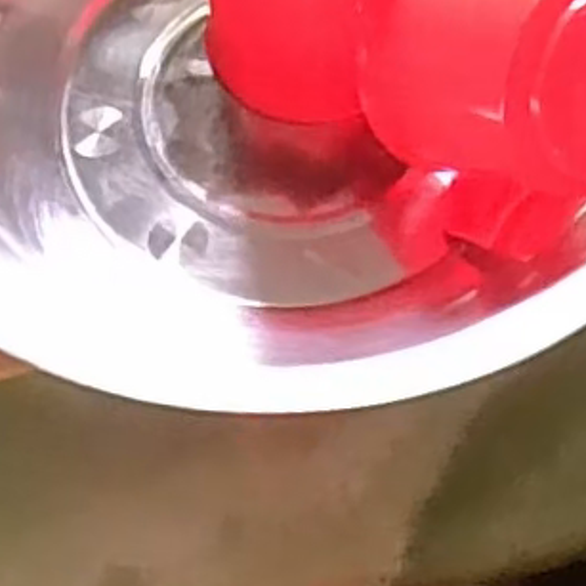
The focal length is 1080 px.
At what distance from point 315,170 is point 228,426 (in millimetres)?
101

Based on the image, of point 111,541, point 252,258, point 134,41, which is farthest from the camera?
point 134,41

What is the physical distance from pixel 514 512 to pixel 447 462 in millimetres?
26

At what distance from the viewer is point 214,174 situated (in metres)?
0.384

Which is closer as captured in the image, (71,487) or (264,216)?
(71,487)

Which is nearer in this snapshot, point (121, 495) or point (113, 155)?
point (121, 495)

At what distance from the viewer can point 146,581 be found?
0.322 m

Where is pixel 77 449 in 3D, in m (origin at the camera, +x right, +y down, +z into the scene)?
(-0.067, 0.049, 0.337)

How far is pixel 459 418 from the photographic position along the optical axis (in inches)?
13.32

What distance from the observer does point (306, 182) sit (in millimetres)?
384

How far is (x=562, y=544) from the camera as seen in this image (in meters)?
0.327

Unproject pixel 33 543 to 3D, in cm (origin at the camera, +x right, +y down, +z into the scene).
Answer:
(-7.7, 7.5, 32.4)

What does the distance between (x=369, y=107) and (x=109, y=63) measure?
0.362 ft

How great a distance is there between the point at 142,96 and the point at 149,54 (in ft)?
0.066

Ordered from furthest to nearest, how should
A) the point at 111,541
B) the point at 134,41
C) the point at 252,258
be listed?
the point at 134,41
the point at 252,258
the point at 111,541

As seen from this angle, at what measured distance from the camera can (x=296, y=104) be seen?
1.219ft

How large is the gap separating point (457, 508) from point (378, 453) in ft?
0.097

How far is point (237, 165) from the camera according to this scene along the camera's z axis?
1.268ft

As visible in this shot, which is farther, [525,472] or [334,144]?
[334,144]

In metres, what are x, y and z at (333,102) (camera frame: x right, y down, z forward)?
(0.013, -0.063, 0.362)

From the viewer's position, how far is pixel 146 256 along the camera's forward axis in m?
0.362

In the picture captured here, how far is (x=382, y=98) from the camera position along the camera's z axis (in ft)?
1.147
